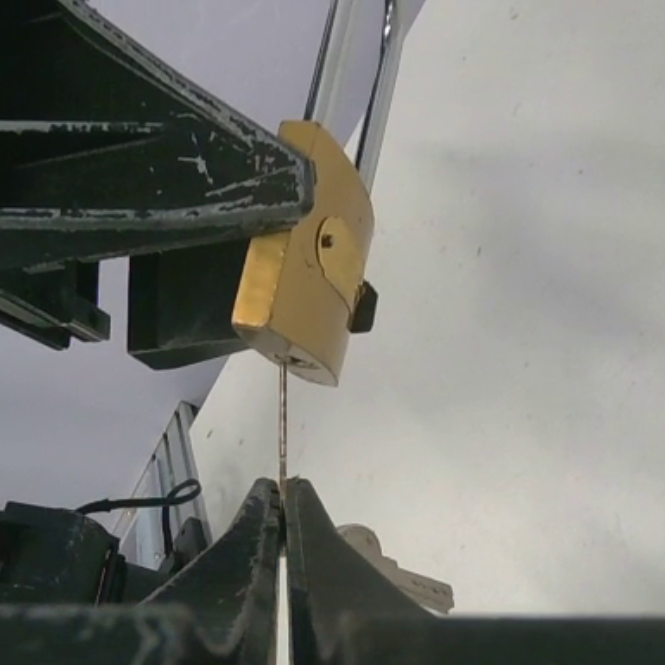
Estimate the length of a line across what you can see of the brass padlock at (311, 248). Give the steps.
True span: about 4.8 cm
Edge pixels: (282, 361), (339, 144)
Span in pixels = sqrt((339 - 282)^2 + (361 - 144)^2) = 224 px
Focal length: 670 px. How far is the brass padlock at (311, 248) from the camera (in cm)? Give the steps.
Depth = focal length * true span / span in pixels = 670 * 4.8 / 224 = 14.4 cm
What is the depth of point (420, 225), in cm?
41.5
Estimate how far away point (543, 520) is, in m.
0.245
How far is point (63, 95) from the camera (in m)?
0.150
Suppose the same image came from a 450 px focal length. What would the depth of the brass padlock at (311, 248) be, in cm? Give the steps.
Depth = focal length * true span / span in pixels = 450 * 4.8 / 224 = 9.6 cm
